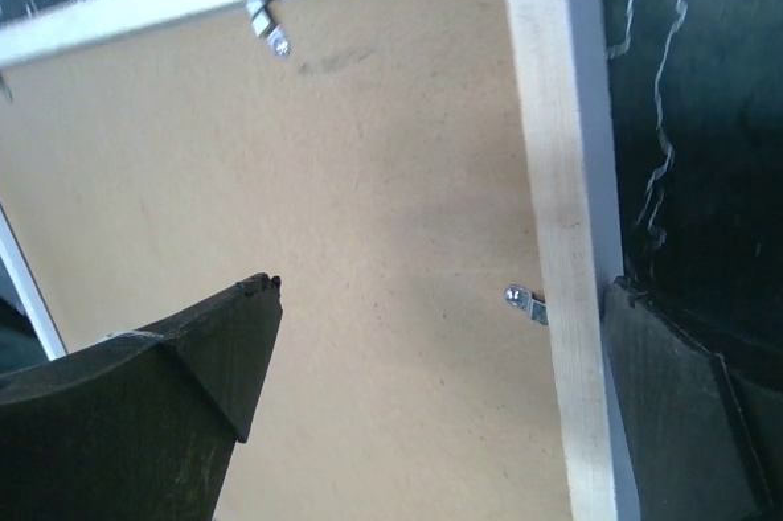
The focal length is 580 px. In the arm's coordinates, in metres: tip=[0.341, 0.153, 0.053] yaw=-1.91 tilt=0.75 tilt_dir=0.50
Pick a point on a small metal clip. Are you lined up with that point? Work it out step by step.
Small metal clip: at (517, 296)
Spot straight below the gripper: (501, 242)
Gap right in the image ≈ 0.007 m
Gap up in the image ≈ -0.017 m
Image right, in the arm's axes = (cos(yaw), sin(yaw)) = (cos(-1.91), sin(-1.91)) = (-0.333, -0.943)
Image up, in the arm's axes = (-sin(yaw), cos(yaw)) = (0.943, -0.333)
Move = gap right × image right + gap up × image up = 0.007 × (-0.333, -0.943) + (-0.017) × (0.943, -0.333) = (-0.018, -0.001) m
Target = tip + move = (0.341, 0.153) + (-0.018, -0.001) = (0.323, 0.152) m
Distance to move = √((-0.018)² + (-0.001)²) = 0.018 m
Lined up (within 0.02 m)? 0.018 < 0.02, so yes
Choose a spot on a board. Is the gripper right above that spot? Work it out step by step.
Board: at (199, 161)
Spot straight below the gripper: (501, 242)
Gap right in the image ≈ -0.149 m
Gap up in the image ≈ 0.001 m
Image right, in the arm's axes = (cos(yaw), sin(yaw)) = (cos(-1.91), sin(-1.91)) = (-0.333, -0.943)
Image up, in the arm's axes = (-sin(yaw), cos(yaw)) = (0.943, -0.333)
Move = gap right × image right + gap up × image up = -0.149 × (-0.333, -0.943) + 0.001 × (0.943, -0.333) = (0.051, 0.140) m
Target = tip + move = (0.341, 0.153) + (0.051, 0.140) = (0.392, 0.293) m
Distance to move = √(0.051² + 0.140²) = 0.149 m
Lined up (within 0.02 m)? 0.149 ≥ 0.02, so no
